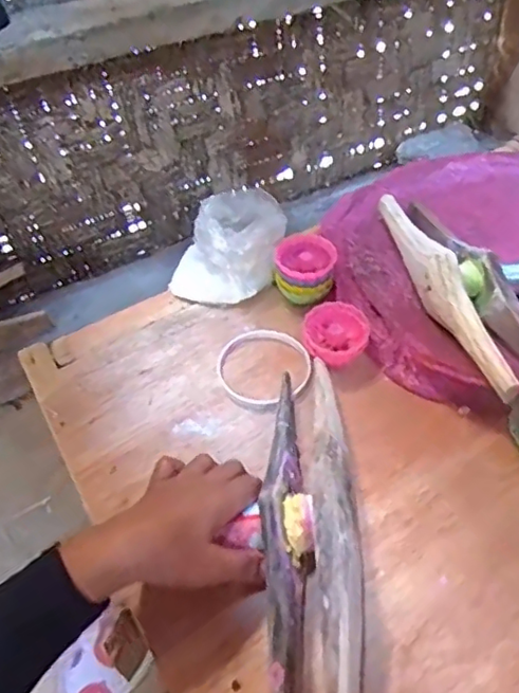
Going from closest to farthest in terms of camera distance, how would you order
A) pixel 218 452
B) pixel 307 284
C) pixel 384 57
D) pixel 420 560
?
pixel 420 560
pixel 218 452
pixel 307 284
pixel 384 57

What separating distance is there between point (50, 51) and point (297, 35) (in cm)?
34.4

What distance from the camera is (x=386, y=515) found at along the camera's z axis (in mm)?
512

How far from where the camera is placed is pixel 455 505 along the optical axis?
509 millimetres

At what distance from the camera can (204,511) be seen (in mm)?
445

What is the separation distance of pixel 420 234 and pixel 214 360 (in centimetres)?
24.2

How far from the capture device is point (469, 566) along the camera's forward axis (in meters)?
0.48

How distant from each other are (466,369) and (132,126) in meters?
0.53

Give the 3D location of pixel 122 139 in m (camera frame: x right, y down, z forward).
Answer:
(-0.182, -0.275, 0.808)

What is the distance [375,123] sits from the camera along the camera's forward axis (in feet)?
3.12

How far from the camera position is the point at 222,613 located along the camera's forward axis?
47.3 centimetres

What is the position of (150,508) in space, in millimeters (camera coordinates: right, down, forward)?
(-76, 112, 450)

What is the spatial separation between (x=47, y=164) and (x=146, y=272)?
0.20 metres

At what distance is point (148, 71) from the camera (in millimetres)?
753

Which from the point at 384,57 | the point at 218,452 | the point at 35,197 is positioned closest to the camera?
the point at 218,452

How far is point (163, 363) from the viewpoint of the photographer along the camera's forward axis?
623 mm

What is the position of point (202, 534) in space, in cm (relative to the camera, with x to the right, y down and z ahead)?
(-3.8, 12.6, 43.4)

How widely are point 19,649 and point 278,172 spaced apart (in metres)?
0.72

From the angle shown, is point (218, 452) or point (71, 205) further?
point (71, 205)

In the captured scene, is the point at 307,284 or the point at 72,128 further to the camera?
the point at 72,128

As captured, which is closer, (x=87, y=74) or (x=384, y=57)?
(x=87, y=74)

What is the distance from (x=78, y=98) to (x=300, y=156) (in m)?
0.34

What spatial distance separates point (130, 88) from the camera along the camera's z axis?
2.513 ft
